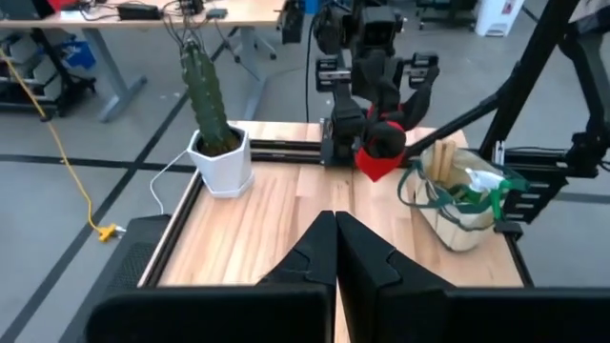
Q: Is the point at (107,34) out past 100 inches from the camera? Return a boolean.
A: True
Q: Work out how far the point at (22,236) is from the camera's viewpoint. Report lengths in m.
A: 1.749 meters.
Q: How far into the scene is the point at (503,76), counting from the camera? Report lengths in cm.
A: 282.9 centimeters.
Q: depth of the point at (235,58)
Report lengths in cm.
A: 300.2 centimeters.
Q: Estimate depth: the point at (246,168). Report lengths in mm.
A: 756 millimeters.
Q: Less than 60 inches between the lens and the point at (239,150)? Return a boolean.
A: True
